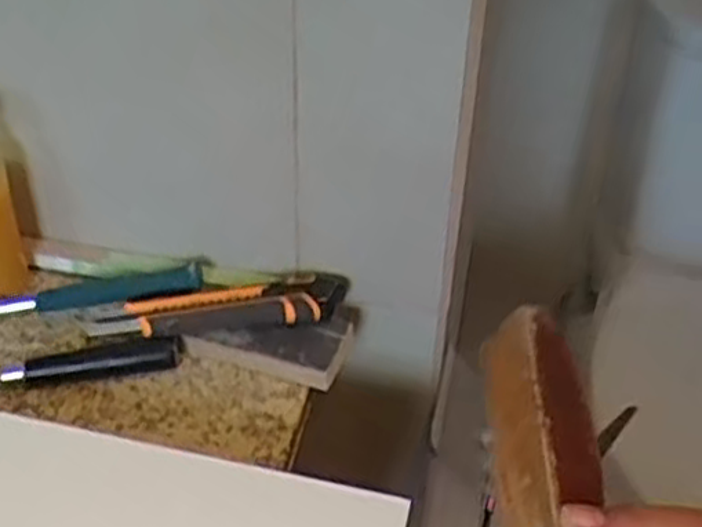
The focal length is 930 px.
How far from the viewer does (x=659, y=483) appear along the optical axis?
3.724 ft

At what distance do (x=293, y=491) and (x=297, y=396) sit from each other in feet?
0.381

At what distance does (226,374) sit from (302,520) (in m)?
0.168

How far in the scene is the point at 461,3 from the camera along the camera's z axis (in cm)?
61.5

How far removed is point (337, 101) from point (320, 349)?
0.854ft

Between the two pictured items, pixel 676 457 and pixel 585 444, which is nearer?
pixel 585 444

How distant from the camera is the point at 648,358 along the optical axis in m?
1.189

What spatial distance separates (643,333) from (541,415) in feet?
2.833

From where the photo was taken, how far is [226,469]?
0.585 meters

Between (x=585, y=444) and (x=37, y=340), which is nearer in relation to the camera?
(x=585, y=444)

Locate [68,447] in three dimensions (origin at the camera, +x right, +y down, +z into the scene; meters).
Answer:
(-0.181, 0.118, 0.593)

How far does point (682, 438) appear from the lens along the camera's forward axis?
1.145 meters

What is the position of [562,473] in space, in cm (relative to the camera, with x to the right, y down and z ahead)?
(9.3, 9.3, 41.3)

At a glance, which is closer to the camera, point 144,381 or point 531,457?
point 531,457

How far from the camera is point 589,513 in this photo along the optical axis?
15.51 inches

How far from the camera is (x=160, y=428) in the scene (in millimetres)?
661

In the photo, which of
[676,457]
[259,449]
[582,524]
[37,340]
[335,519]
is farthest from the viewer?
[676,457]

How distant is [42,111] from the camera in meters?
0.745

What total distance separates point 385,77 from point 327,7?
77 mm

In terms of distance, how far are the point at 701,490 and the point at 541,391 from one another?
2.668 ft

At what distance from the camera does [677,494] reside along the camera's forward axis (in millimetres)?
1147

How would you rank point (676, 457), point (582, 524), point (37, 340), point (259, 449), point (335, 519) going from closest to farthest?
point (582, 524) < point (335, 519) < point (259, 449) < point (37, 340) < point (676, 457)

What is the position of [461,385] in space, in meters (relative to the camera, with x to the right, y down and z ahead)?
(0.106, 0.117, 0.897)
